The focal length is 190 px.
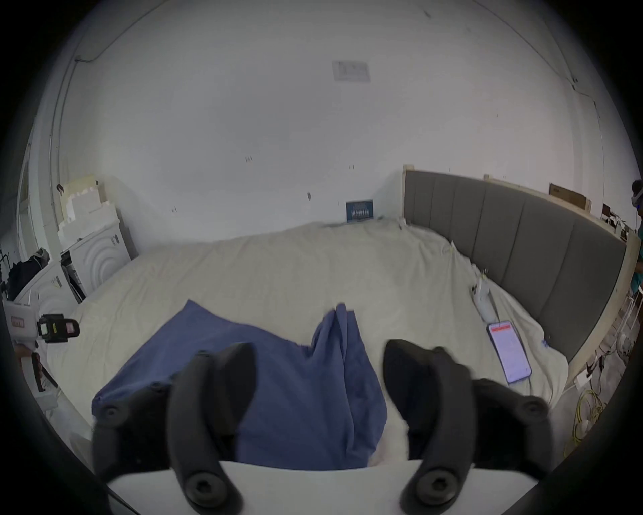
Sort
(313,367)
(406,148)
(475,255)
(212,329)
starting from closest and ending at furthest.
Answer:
(313,367) < (212,329) < (475,255) < (406,148)

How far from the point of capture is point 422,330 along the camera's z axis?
1.217 ft

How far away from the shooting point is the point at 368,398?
25.5 centimetres

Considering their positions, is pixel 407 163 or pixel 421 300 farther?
pixel 407 163

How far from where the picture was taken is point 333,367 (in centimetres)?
31.4

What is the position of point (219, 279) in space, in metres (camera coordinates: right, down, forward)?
(-0.386, 0.082, 0.646)

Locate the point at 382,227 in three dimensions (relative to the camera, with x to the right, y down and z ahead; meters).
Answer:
(0.312, -0.154, 0.937)

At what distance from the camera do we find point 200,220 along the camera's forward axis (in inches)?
43.92

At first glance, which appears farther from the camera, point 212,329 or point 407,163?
point 407,163

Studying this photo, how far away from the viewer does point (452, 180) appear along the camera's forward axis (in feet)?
1.93

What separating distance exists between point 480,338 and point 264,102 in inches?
54.75

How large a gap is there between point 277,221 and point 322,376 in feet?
3.32

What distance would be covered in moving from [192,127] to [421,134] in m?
1.48

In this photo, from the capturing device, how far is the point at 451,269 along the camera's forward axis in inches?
20.62

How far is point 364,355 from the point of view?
0.34 metres

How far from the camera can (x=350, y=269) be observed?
62.1 cm

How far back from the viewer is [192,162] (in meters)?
0.94

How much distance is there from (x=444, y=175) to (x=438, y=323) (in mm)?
613

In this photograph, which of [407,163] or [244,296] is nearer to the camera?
[244,296]

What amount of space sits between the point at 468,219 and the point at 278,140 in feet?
3.37

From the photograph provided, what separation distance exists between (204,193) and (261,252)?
0.66 meters

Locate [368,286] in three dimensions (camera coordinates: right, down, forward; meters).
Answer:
(0.133, 0.082, 0.531)

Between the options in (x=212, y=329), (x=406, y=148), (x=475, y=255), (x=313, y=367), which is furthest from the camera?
(x=406, y=148)
